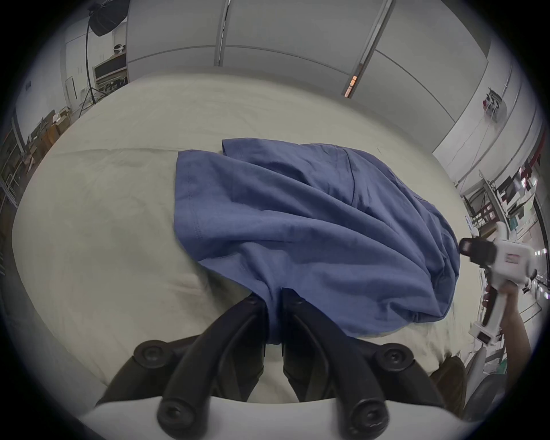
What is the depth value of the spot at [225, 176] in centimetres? 15.9 cm
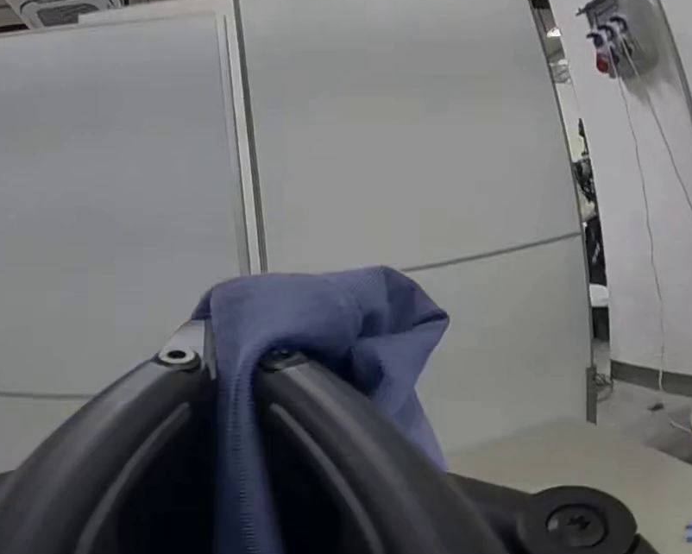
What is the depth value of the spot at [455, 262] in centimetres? 164.0 cm
